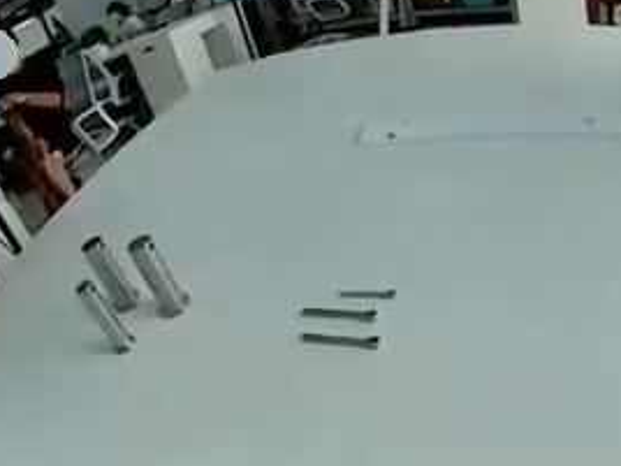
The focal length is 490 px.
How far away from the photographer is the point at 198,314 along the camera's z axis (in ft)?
1.175

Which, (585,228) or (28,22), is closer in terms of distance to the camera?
(585,228)

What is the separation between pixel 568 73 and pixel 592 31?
1.093ft

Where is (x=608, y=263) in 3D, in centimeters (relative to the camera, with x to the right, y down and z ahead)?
(20.1, 1.0, 29.1)

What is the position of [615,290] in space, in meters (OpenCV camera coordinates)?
(0.193, 0.026, 0.270)

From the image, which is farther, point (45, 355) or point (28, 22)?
point (28, 22)

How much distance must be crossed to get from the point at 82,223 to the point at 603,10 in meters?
3.982

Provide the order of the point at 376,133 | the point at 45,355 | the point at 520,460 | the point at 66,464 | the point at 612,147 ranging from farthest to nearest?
the point at 376,133
the point at 612,147
the point at 45,355
the point at 66,464
the point at 520,460

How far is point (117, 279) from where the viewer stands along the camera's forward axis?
38.1cm

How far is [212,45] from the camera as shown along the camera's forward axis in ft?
11.917

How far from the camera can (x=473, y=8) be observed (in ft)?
13.812

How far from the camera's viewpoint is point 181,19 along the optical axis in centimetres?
385.1

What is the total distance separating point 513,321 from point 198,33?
365.1 cm

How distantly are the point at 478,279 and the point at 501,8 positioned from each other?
15.459 feet

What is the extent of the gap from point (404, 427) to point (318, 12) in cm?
463.4

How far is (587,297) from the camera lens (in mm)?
271

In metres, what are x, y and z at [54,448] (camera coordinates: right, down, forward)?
(-0.177, 0.139, 0.280)

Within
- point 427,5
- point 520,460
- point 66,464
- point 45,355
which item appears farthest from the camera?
point 427,5

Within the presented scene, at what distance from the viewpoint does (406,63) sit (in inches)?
30.48

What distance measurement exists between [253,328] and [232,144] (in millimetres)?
373

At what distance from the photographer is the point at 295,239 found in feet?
1.332

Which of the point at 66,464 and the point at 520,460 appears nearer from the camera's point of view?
the point at 520,460

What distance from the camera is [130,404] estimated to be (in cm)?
29.7
